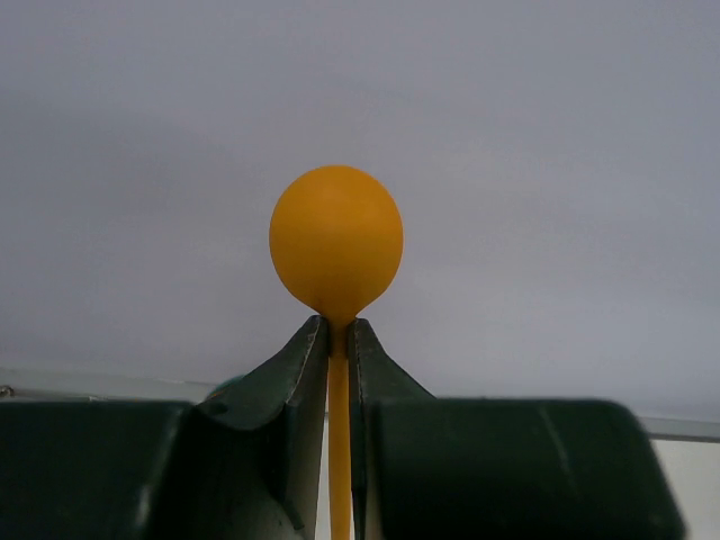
the orange spoon at (335, 239) camera depth ... 11.6 centimeters
the surface at (305, 192) z-depth ... 11.8 centimeters
point-to-point distance the orange spoon at (335, 239)–the surface at (290, 150) ... 15.1 centimeters
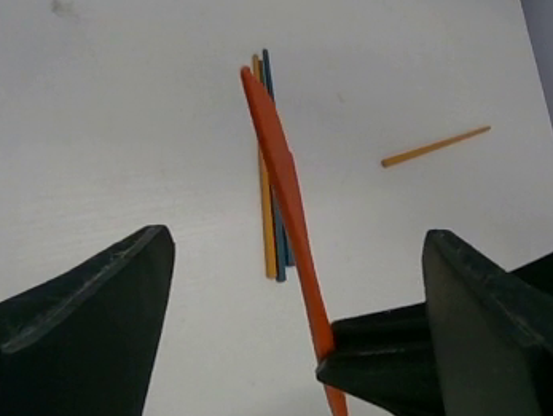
the surface at (359, 105) camera depth ... 58.9 centimeters
the surface at (206, 321) z-depth ... 46.2 centimeters
point-to-point distance the surface at (185, 228)–the surface at (351, 402) ... 20.5 centimeters
